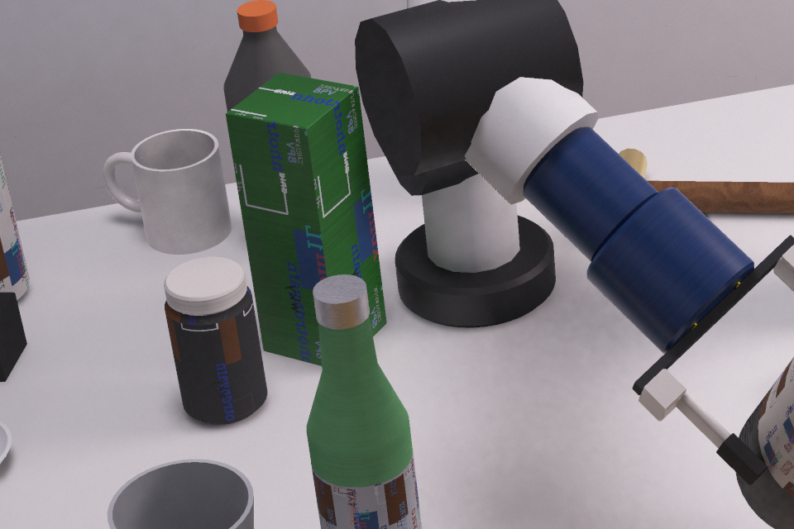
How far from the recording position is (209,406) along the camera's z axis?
1364 millimetres

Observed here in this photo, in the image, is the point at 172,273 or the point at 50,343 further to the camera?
the point at 50,343

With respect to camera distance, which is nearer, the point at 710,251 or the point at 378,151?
the point at 710,251

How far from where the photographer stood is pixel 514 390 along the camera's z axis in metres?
1.380

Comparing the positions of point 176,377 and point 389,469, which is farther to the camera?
point 176,377

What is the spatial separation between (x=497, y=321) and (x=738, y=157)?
12.25 inches

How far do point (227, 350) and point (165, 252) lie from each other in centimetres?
26.8

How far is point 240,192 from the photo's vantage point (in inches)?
54.36

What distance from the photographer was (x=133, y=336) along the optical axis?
1488 millimetres

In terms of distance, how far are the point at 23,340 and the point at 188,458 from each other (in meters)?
0.209

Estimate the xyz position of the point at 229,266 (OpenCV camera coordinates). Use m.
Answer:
(-0.116, 0.001, 1.352)

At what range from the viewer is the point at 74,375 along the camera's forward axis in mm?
1451

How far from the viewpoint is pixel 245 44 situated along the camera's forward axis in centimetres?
149.0

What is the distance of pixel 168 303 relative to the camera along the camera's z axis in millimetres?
1342

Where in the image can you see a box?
[303, 204]

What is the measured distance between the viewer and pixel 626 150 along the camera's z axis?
160.8cm

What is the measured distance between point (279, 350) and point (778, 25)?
0.756 metres

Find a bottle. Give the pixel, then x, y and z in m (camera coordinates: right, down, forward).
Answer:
(357, 421), at (-0.022, 0.089, 1.101)

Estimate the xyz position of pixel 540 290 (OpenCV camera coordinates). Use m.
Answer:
(0.107, 0.020, 1.459)
